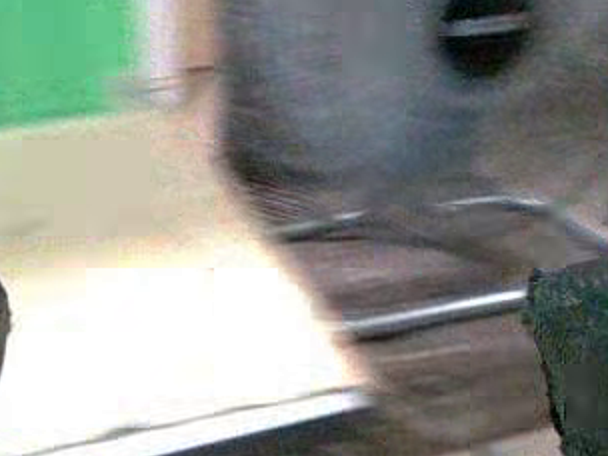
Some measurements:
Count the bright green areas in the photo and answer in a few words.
Just one green area.
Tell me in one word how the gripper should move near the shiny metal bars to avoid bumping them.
Slowly
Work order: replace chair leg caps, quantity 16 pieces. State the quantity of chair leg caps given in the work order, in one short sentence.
The work order lists 16 pieces.
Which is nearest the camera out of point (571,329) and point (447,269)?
Point (571,329) is closest.
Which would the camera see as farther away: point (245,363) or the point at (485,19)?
That's the point at (485,19).
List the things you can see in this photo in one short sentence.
There is a blurry grey object with a dark oval opening, shiny metal bars, a pale surface, a bright green area and dark gripper parts at the edges.
